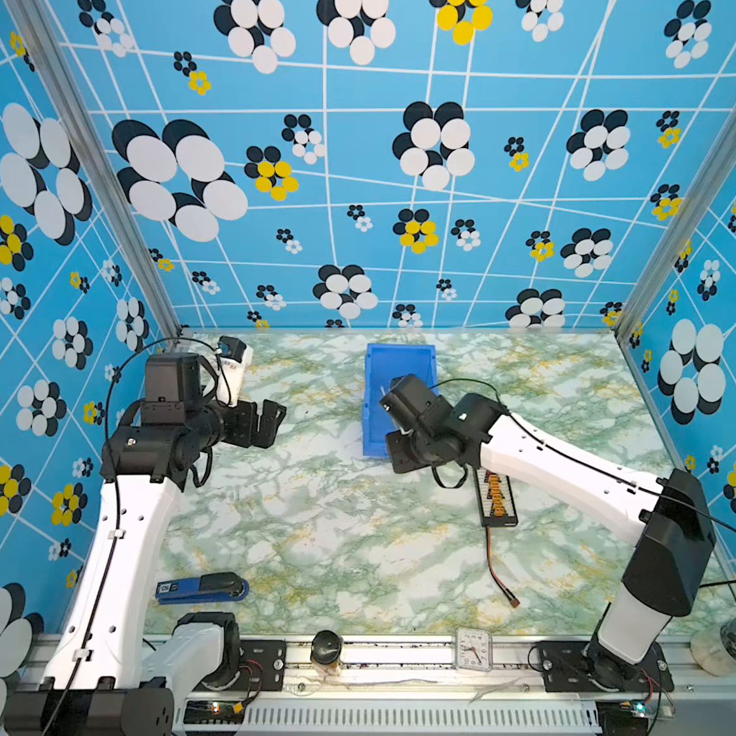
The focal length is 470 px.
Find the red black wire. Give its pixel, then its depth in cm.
(509, 596), 81.6 cm
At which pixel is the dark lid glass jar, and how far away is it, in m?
(326, 646), 0.678 m
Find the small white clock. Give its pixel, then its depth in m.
(474, 647), 0.755 m
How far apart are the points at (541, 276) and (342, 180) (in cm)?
52.3
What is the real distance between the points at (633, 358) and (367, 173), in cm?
82.5
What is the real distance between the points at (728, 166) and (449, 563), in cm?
90.7
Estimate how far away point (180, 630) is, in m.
0.623
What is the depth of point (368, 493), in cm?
94.5
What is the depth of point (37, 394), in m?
0.774
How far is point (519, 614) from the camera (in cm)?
80.1
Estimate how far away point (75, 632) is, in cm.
39.2
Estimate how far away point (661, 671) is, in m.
0.738
